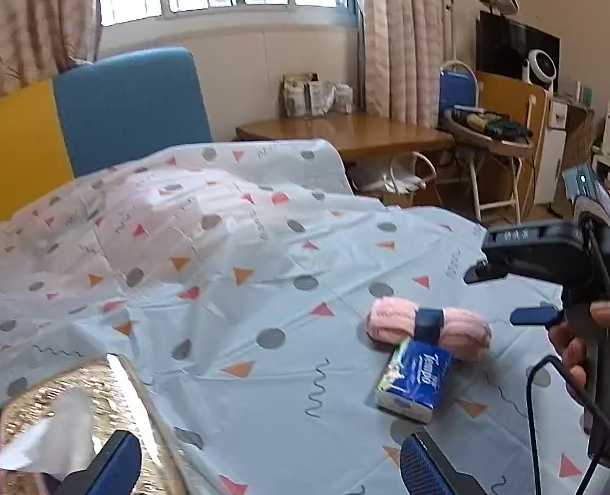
If you measured straight from the spot at (427, 34) to the spot at (199, 210) with a ruler, what would you get in cm? Use a full sentence. -> The direct distance between the spot at (427, 34) and the spot at (199, 210) works out to 131.9 centimeters.
Roughly how far is the spot at (73, 483) from the spot at (305, 77) in the actual scene in cm? Use a full sentence. -> Between the spot at (73, 483) and the spot at (305, 77), the distance is 148.3 centimeters.
I need to know if the spot at (73, 483) is closer than 11 centimeters to the camera. (Y/N) -> Y.
What is the distance between the spot at (133, 304) and the spot at (527, 169), measured point to point in cm? Use a full sentence. -> The distance separating the spot at (133, 304) and the spot at (527, 169) is roughly 201.2 centimeters.
